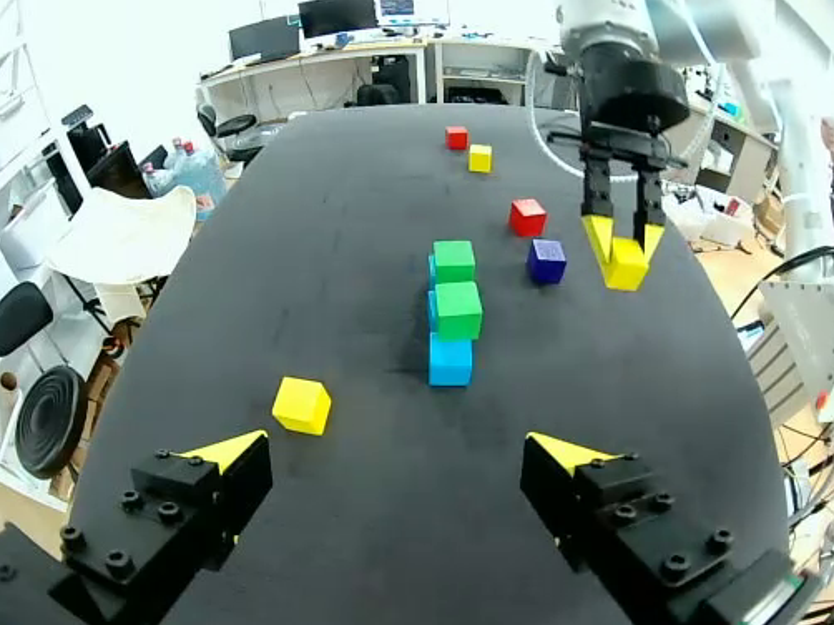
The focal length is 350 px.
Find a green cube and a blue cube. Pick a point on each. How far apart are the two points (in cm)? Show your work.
Green cube: pixel (457, 306), depth ~ 23.8 cm
Blue cube: pixel (451, 356), depth ~ 24.6 cm
Gap in the image plane ~ 3.6 cm
Depth gap = 24.6 - 23.8 = 0.8 cm
Distance = sqrt(gap in the image plane**2 + depth gap**2) = sqrt(3.6**2 + 0.8**2) = 3.7 cm
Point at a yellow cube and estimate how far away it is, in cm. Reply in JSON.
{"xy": [303, 401], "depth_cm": 23.2}
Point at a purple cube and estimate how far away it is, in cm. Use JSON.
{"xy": [547, 261], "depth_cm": 30.4}
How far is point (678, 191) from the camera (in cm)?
144.9
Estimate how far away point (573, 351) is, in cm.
27.2
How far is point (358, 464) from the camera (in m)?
0.229
